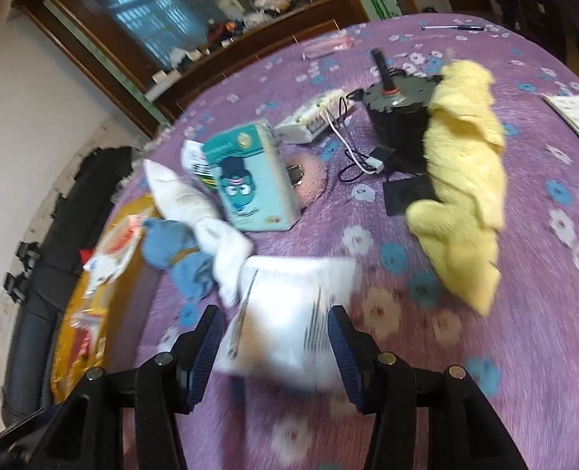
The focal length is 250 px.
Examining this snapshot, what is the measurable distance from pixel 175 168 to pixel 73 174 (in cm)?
133.6

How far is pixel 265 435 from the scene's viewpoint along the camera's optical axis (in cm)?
10.3

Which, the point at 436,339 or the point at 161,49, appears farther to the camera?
the point at 161,49

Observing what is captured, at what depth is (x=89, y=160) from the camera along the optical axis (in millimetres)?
1080

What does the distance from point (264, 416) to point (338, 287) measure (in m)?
0.085

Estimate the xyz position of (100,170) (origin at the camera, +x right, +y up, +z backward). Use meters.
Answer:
(-1.052, 0.378, -1.072)

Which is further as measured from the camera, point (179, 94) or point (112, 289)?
point (179, 94)

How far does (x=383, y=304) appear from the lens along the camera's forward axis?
121 mm

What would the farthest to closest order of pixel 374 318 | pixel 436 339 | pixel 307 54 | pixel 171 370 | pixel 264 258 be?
pixel 307 54
pixel 264 258
pixel 374 318
pixel 436 339
pixel 171 370

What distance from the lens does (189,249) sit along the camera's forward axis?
0.585ft

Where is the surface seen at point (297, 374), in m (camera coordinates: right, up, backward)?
(0.005, -0.075, -0.119)

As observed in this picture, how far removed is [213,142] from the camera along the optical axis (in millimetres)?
153

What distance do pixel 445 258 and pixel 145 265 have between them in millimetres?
246

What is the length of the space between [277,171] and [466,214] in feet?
0.353

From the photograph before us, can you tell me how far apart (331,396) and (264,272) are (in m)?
0.087

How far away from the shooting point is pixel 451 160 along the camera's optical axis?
0.100 m

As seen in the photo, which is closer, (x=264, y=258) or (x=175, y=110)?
(x=264, y=258)

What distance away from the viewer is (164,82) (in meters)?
1.050

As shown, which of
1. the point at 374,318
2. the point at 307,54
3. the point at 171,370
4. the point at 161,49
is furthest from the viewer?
the point at 161,49

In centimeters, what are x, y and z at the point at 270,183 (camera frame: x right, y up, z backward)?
(-1.1, 3.1, -15.0)

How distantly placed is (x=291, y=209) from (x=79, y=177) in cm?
151.8

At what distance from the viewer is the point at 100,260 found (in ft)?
0.663

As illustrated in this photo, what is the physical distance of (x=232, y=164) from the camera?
15.5 cm
